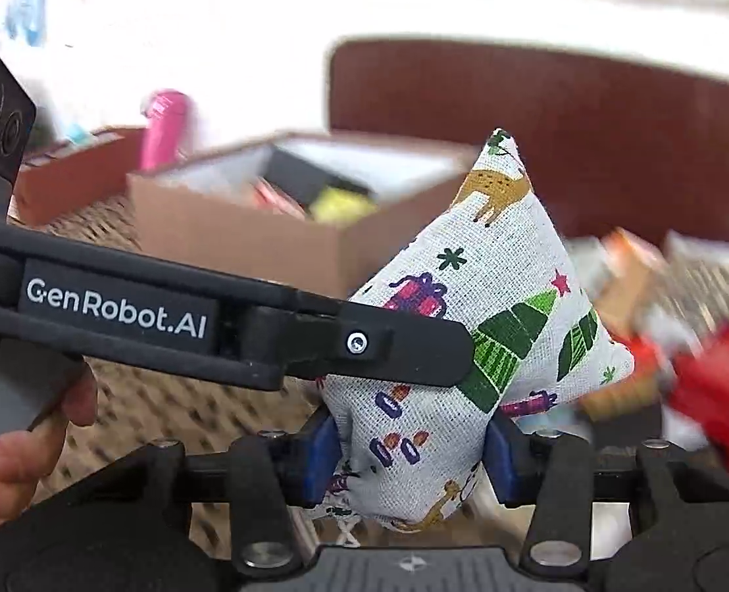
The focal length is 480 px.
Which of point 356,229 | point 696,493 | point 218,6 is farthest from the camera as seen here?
point 218,6

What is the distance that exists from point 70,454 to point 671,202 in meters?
0.576

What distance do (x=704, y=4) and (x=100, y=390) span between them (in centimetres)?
62.5

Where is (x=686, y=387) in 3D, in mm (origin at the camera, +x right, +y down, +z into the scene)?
(210, 61, 269)

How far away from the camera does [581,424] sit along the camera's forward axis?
0.275 meters

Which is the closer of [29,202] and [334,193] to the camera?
[334,193]

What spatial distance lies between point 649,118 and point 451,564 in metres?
0.479

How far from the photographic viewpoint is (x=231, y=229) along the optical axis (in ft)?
1.276

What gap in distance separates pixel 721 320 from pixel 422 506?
29.6 cm

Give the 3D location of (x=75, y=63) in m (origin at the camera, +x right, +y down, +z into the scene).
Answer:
(-0.717, -0.556, 0.949)

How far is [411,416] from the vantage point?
116 millimetres

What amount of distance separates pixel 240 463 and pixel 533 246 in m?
0.091

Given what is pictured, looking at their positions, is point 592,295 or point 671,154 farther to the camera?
point 671,154

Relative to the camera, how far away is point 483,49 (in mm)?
461

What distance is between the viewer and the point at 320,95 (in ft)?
2.055

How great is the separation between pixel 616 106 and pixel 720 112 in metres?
0.108

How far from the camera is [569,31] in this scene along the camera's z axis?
42.0 centimetres

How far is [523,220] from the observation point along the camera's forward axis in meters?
0.125

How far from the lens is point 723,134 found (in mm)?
361

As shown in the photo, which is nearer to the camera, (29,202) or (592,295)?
(592,295)

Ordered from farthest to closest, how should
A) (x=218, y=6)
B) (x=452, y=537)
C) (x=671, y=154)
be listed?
(x=218, y=6), (x=671, y=154), (x=452, y=537)

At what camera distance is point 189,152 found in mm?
823

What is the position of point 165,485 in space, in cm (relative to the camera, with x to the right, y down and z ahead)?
(-3.4, 3.2, 7.4)
